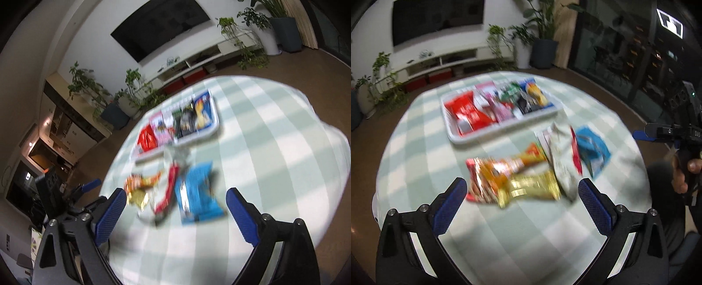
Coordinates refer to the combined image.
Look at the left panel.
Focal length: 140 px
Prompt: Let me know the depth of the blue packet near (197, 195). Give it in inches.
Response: 7.3 in

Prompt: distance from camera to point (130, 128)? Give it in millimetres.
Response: 2259 mm

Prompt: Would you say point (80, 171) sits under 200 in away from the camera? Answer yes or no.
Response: yes

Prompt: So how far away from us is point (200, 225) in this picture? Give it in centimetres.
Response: 19.2 cm

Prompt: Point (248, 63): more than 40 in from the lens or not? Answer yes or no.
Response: yes

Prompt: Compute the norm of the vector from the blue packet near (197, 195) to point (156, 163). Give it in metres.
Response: 0.189 m

